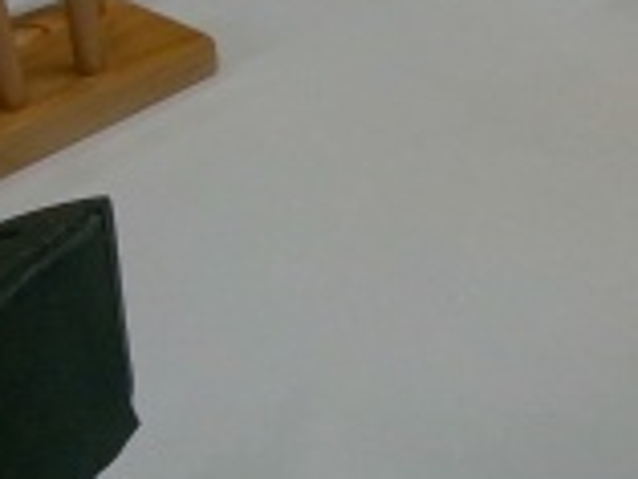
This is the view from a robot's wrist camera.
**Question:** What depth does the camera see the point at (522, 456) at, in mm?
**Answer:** 196 millimeters

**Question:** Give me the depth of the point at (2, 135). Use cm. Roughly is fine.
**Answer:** 29 centimeters

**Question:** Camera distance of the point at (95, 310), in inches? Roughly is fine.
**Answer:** 3 inches

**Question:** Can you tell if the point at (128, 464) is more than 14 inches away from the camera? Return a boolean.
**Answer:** False

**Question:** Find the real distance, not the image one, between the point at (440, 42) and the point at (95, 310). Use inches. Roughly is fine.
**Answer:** 12 inches

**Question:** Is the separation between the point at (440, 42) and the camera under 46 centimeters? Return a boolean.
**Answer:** True

